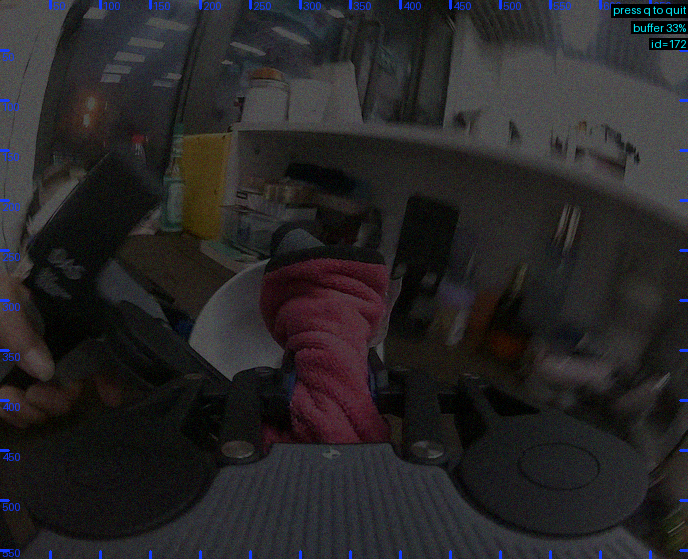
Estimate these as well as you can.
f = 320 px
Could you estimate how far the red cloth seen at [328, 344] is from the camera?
Approx. 10.6 cm
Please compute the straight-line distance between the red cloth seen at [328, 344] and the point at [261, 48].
Approx. 148.0 cm
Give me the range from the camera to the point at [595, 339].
Approx. 29.3 cm
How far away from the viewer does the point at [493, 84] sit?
Approx. 246.4 cm
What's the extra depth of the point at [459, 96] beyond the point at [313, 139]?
Approx. 177.2 cm
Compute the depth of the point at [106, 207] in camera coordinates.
Approx. 9.1 cm
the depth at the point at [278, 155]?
Approx. 60.7 cm
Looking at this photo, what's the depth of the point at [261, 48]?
Approx. 111.2 cm
